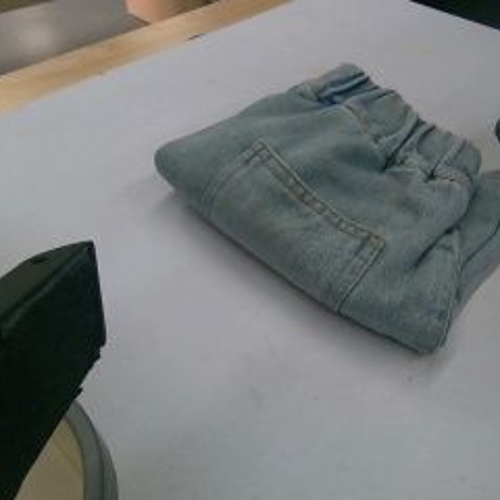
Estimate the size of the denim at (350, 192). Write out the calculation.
Actual size ≈ 18.1 cm
Edge pixels: (234, 117), (483, 278)
Size in the image = √((483 − 234)² + (278 − 117)²) = 297 px
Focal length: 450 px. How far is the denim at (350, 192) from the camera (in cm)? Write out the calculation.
Distance from the camera = focal length × actual size ÷ size in the image = 450 × 18.1 ÷ 297 = 27.4 cm
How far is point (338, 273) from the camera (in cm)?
23.1
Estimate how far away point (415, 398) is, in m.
0.221
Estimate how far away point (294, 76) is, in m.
0.434
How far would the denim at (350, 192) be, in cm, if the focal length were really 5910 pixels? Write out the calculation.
Distance from the camera = focal length × actual size ÷ size in the image = 5910 × 18.1 ÷ 297 = 360.2 cm
